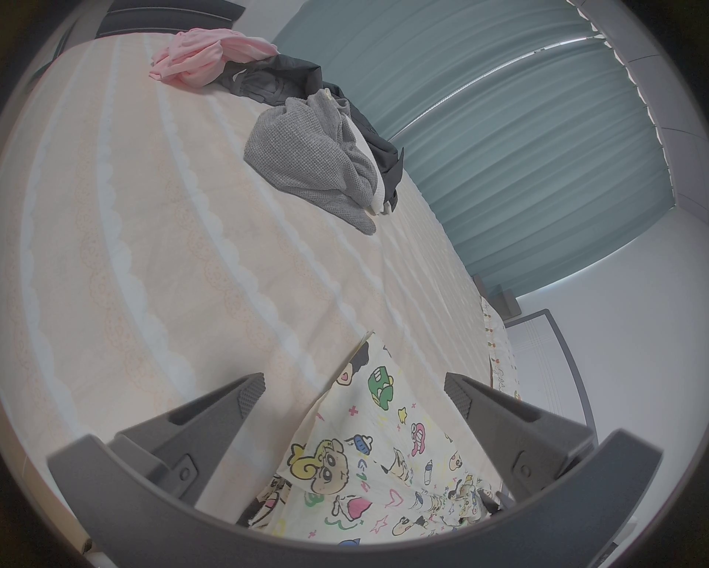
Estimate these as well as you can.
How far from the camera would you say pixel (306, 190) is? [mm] 232 mm.
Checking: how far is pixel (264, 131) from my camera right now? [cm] That's 17.0 cm.
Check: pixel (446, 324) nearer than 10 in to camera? No.
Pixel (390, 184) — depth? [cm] Pixel (390, 184) sits about 34.6 cm away.
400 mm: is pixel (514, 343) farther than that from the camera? Yes.
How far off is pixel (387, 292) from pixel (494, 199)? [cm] Around 140.4 cm.
